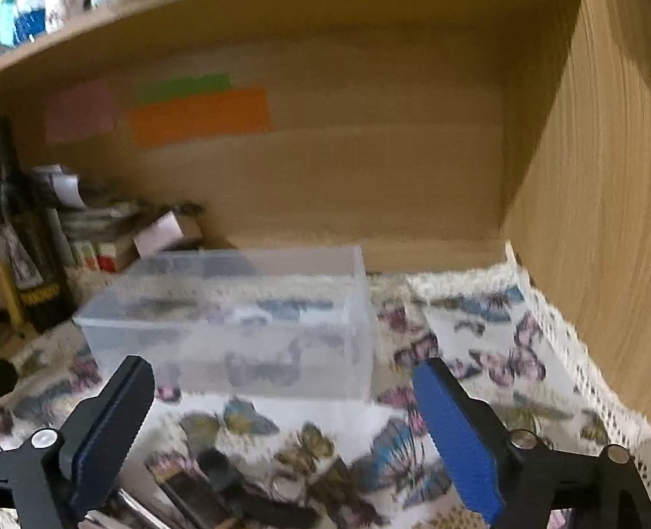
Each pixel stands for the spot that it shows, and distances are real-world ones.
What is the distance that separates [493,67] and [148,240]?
0.513 metres

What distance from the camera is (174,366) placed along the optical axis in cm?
28.5

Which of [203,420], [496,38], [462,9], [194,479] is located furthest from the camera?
[496,38]

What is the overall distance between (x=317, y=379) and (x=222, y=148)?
0.340 metres

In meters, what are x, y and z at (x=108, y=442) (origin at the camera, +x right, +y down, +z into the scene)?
(-0.049, 0.042, 0.068)

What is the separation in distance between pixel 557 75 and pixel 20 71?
1.847 ft

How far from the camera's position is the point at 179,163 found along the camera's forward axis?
19.00 inches

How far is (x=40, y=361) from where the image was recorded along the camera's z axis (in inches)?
12.50

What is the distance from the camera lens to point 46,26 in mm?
244

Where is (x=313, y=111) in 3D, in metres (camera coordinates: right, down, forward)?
(-0.012, -0.196, 0.450)

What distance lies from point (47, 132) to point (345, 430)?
2.021ft

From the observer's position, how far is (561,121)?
28.9 cm

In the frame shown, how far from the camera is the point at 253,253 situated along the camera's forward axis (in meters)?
0.402

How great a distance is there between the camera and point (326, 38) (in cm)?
40.7

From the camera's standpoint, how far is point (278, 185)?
491 millimetres

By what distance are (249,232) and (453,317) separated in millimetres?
299

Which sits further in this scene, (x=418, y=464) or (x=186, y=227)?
(x=186, y=227)

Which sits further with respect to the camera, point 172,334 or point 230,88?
point 230,88

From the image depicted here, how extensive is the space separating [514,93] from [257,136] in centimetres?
33.9

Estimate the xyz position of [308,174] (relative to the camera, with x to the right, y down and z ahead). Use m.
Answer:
(-0.021, -0.120, 0.484)

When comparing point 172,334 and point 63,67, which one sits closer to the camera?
point 172,334

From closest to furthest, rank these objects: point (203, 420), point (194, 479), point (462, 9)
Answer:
1. point (194, 479)
2. point (203, 420)
3. point (462, 9)

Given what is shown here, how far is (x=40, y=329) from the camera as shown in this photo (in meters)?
0.377
